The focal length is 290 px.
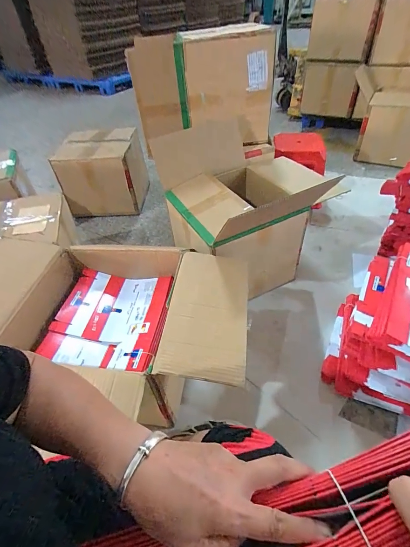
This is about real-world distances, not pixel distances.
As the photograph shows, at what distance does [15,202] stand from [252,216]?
100.2 centimetres

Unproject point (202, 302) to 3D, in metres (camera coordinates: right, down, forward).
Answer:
(-0.007, 0.076, 0.754)

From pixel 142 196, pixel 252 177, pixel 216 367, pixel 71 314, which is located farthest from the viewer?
pixel 142 196

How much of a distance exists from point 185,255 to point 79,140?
4.276 ft

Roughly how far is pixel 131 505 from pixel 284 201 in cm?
68.3

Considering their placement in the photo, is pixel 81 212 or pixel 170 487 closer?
pixel 170 487

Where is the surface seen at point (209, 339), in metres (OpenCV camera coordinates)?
(0.011, 0.149, 0.650)

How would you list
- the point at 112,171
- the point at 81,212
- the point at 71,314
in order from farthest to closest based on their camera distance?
the point at 81,212 > the point at 112,171 > the point at 71,314

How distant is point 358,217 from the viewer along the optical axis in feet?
5.039

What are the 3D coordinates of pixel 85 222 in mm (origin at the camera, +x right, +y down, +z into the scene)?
(-675, -286, 1629)

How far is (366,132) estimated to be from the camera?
1.996 metres

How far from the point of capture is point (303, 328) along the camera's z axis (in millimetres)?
1036

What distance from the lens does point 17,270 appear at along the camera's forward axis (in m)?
0.904

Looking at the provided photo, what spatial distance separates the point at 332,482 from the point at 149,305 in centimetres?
69.7

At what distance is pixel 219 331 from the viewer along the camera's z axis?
2.201 ft

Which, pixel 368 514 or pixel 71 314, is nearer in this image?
pixel 368 514

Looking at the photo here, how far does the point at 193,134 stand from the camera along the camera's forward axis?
1.169 metres

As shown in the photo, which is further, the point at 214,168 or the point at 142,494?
the point at 214,168

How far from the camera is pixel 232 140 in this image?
3.974 feet

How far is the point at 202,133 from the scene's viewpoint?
1.198 meters

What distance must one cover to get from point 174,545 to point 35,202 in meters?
1.272

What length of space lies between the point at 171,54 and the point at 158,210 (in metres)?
0.756

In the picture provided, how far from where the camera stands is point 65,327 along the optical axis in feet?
2.639
